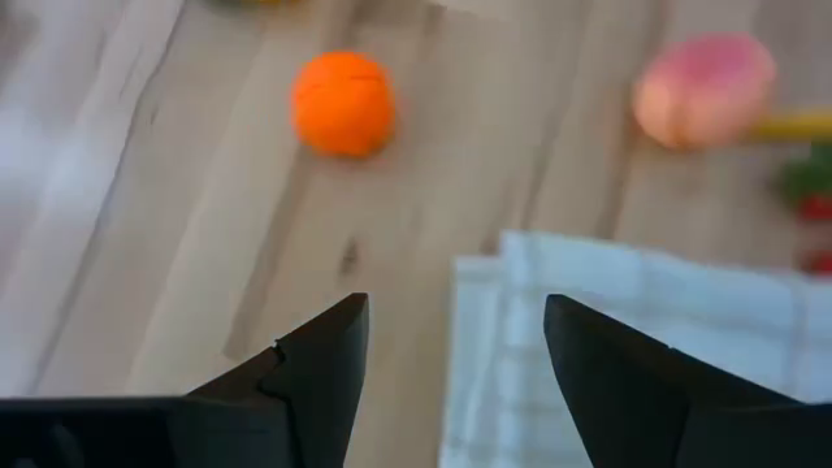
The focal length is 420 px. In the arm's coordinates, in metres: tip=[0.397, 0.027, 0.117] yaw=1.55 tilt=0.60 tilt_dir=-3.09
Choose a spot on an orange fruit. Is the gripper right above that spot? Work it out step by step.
Orange fruit: pixel (342, 104)
Going straight down, the gripper lands at: (452, 324)
Error right in the image ~ -0.049 m
Error up in the image ~ 0.100 m
Image right, in the arm's axes = (cos(yaw), sin(yaw)) = (cos(1.55), sin(1.55)) = (0.021, 1.000)
Image up, in the arm's axes = (-sin(yaw), cos(yaw)) = (-1.000, 0.021)
Move = error right * image right + error up * image up = -0.049 * (0.021, 1.000) + 0.100 * (-1.000, 0.021) = (-0.101, -0.047) m
Goal = tip + move = (0.397, 0.027) + (-0.101, -0.047) = (0.296, -0.020) m
Distance to move = sqrt((-0.101)**2 + (-0.047)**2) = 0.111 m
Lined up (within 0.02 m)? 0.111 >= 0.02, so no
